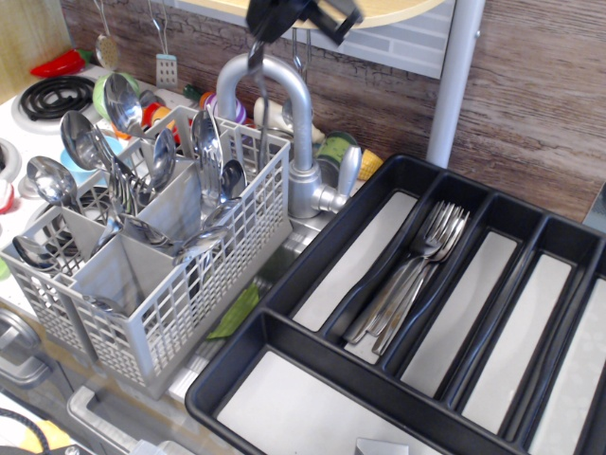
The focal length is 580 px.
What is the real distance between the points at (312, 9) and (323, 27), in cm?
1.4
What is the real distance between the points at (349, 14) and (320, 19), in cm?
2.4
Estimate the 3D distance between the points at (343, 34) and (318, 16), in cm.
2.0
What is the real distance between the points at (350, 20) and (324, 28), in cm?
2.4
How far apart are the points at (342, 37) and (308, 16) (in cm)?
2.8
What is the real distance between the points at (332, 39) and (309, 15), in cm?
2.2
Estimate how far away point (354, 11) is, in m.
0.377
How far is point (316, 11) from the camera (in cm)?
38.7
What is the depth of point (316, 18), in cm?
39.0
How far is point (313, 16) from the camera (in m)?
0.390
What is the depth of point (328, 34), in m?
0.395
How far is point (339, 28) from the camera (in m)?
0.389
